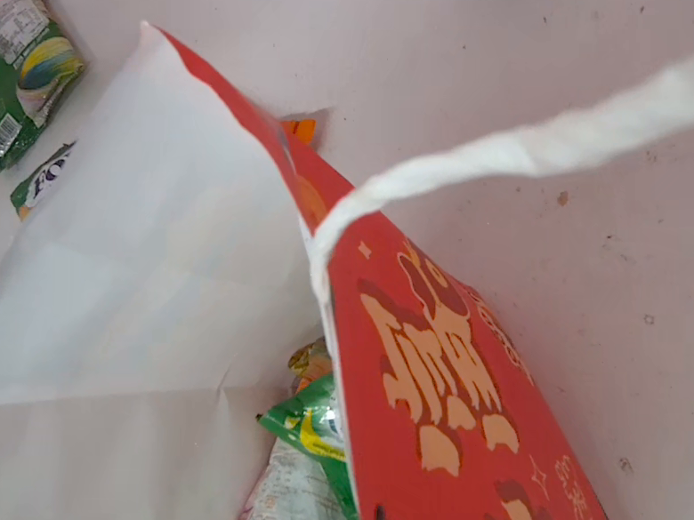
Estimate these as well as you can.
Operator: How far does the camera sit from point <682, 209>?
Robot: The camera is 31.5 cm from point <682, 209>.
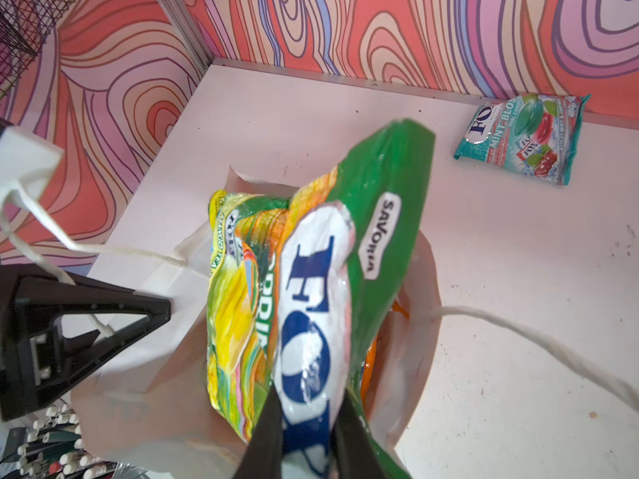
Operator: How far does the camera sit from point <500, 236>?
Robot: The camera is 40.2 cm from point <500, 236>.
